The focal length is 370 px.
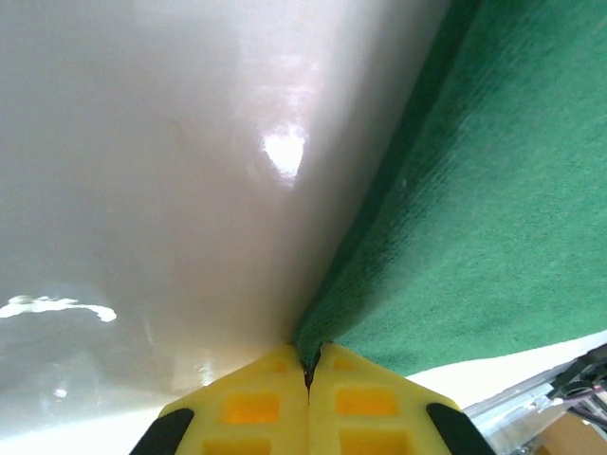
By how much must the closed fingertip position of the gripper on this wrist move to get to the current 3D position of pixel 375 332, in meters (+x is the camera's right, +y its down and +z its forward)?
(0.018, -0.006, 0.008)

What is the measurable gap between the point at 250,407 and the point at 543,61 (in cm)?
8.1

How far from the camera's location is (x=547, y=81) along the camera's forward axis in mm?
66

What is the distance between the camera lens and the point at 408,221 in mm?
76

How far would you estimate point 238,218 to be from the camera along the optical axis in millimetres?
67

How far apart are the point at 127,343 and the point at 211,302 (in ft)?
0.060

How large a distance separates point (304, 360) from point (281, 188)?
4.0cm

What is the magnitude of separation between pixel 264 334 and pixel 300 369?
1.8 centimetres

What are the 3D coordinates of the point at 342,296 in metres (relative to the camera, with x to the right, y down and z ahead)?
(0.009, 0.016, 0.085)

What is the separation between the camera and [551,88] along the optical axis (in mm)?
68

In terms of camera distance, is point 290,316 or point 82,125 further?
point 290,316

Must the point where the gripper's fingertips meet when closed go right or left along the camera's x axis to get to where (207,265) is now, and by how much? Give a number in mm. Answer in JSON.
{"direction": "left", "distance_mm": 20}

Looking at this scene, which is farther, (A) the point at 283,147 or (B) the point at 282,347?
(B) the point at 282,347

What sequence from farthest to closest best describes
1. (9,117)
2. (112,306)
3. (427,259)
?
(427,259)
(112,306)
(9,117)

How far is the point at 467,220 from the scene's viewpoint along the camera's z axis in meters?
0.084

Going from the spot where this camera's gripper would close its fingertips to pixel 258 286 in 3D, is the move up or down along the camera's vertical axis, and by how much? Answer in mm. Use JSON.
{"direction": "up", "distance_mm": 22}

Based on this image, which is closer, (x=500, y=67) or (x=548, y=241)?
(x=500, y=67)

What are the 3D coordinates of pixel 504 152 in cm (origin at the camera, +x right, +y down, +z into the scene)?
(4.0, -1.5, 7.4)

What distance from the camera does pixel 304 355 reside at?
0.277 ft

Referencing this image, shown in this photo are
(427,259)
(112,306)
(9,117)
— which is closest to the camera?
(9,117)

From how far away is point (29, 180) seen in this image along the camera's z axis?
48 millimetres

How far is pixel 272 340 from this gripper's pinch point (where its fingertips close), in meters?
0.011

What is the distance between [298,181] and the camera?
0.066 m

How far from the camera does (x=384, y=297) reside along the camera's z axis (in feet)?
0.297

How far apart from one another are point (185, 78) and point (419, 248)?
59 millimetres

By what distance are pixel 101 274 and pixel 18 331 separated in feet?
0.056

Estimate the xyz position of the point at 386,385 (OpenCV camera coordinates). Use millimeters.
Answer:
(16, 30, 70)
